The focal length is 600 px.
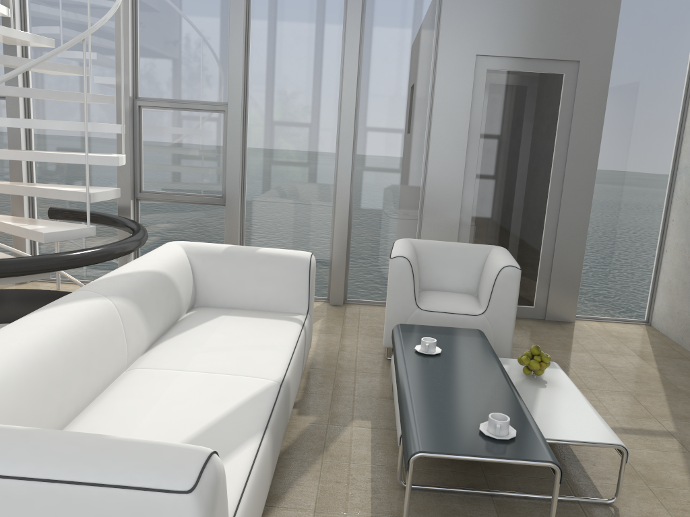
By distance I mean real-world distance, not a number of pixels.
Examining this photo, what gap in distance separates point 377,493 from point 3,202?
4.36 metres

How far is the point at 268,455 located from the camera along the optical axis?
213cm

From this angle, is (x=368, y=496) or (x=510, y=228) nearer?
(x=368, y=496)

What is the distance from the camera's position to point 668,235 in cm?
489

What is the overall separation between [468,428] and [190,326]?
1608mm

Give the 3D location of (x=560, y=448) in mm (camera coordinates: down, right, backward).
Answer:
(922, 1045, -2893)

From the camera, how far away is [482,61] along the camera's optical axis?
15.3 feet

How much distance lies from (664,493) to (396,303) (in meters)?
1.78

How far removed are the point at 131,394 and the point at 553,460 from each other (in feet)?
5.15

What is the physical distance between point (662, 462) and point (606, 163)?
9.08 feet

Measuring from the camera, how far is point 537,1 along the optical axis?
179 inches

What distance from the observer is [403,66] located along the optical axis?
4.80 metres

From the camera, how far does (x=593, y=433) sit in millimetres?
2474

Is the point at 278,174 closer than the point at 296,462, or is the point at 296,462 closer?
the point at 296,462

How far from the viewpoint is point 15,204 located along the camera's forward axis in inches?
199

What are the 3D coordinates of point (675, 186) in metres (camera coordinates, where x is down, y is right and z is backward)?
(-0.59, 2.68, -4.84)

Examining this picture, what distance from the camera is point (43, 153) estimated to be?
377 centimetres

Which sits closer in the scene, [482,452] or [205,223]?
[482,452]

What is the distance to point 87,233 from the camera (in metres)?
3.52

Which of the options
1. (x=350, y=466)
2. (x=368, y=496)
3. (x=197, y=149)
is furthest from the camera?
(x=197, y=149)

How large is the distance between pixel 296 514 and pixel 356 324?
7.92 ft

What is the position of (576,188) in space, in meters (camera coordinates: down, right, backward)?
(-0.57, 1.87, -4.82)

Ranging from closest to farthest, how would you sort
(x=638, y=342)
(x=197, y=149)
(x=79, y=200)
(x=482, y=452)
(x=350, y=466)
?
1. (x=482, y=452)
2. (x=350, y=466)
3. (x=79, y=200)
4. (x=638, y=342)
5. (x=197, y=149)
